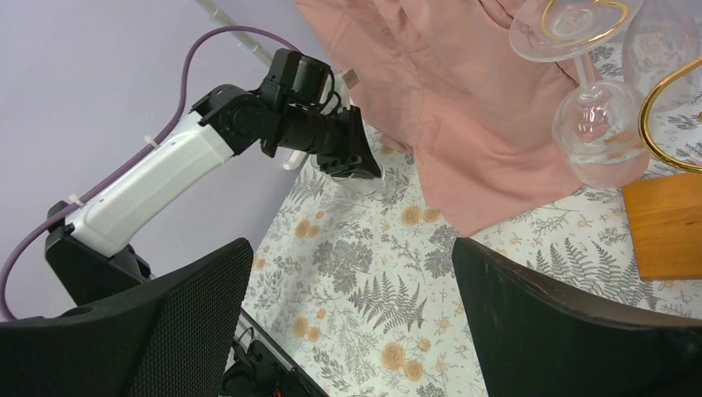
Question: quick q: point (528, 188) under 1000 mm from the cam?
Answer: Yep.

Question: What's the depth to point (488, 260)?
Answer: 113 mm.

Question: Can you tell me whether point (83, 277) or point (177, 41) is closer to the camera?
Answer: Point (83, 277).

Question: Work out how far point (186, 213) is from the camera's viewpoint.
Answer: 797 mm.

Question: Please estimate how far point (488, 260) lies from point (177, 41).
Answer: 783 mm.

Question: At what distance from the camera does point (98, 361) appear?
Answer: 62 mm.

Question: how far is it point (528, 188) to point (186, 213)
Answer: 689 mm.

